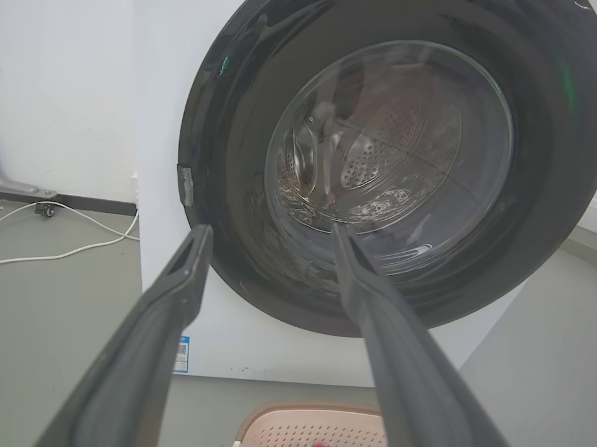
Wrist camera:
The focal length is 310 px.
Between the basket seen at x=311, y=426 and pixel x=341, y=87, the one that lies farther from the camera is the basket seen at x=311, y=426.
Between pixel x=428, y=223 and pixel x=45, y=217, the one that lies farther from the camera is pixel x=45, y=217.
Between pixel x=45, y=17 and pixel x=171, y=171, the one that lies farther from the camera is pixel x=45, y=17.
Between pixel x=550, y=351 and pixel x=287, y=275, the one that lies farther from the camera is pixel x=550, y=351.
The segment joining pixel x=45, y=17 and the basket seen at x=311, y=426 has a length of 113.1 centimeters.
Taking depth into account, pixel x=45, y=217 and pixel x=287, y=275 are 100.3 centimeters apart.
